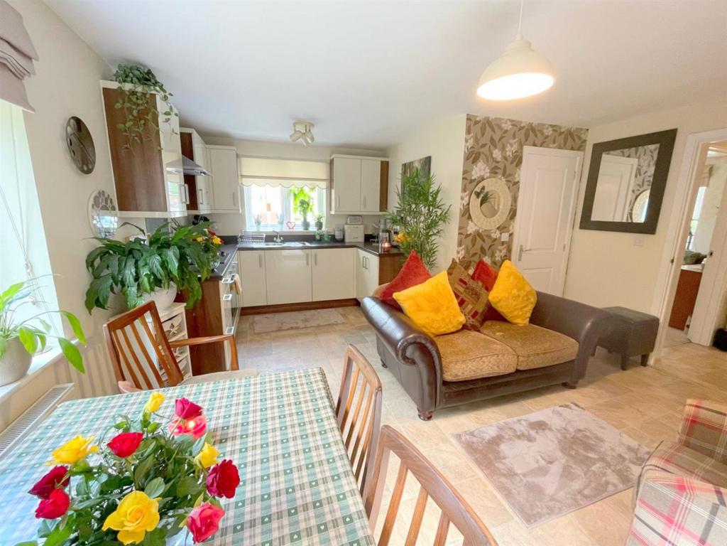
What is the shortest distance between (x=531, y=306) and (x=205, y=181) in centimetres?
384

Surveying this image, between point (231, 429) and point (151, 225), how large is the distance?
8.61 feet

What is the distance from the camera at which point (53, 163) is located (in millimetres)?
1443

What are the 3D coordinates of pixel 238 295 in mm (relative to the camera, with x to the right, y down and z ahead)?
(-1526, 274, 3621)

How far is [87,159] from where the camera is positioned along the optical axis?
170cm

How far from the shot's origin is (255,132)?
12.1 ft

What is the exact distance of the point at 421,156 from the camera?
3.62 meters

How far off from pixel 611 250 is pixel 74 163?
14.7 feet

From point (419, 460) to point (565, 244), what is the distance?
377 cm

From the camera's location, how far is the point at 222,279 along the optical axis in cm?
242

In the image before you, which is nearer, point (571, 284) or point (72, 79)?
point (72, 79)

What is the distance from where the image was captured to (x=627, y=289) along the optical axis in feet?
9.80

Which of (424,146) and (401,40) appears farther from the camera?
(424,146)

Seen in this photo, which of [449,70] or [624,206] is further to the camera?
[624,206]

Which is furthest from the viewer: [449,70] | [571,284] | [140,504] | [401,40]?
[571,284]

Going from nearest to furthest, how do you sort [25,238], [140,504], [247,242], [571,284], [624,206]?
1. [140,504]
2. [25,238]
3. [624,206]
4. [571,284]
5. [247,242]

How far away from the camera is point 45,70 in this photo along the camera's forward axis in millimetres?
1412

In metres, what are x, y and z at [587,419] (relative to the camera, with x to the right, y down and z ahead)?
(1.53, 1.00, 2.02)

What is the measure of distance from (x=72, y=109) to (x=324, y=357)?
244 cm

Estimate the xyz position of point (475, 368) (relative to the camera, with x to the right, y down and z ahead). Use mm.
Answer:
(739, 631, 1953)

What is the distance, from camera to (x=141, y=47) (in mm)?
1768

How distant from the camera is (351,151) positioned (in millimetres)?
4578

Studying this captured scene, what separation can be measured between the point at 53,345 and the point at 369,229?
3.91 m
